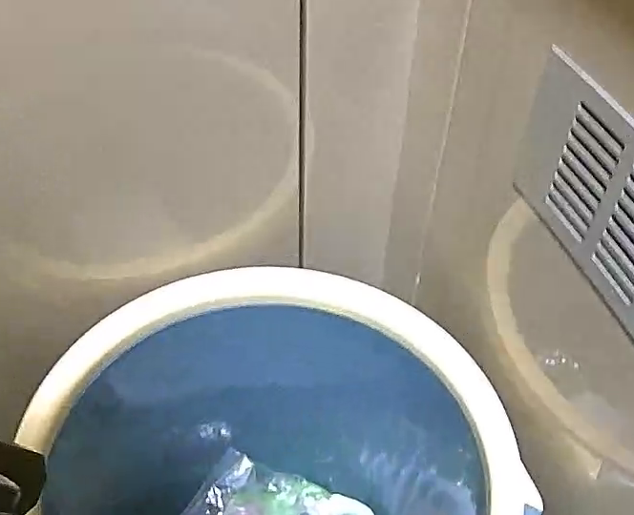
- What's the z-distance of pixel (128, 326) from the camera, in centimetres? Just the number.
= 42.3
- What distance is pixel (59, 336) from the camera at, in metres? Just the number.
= 0.441
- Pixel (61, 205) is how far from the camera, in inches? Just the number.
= 14.8
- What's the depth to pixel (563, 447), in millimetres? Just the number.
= 347
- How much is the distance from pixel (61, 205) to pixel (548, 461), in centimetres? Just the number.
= 30.2
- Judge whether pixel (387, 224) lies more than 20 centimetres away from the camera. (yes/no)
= yes
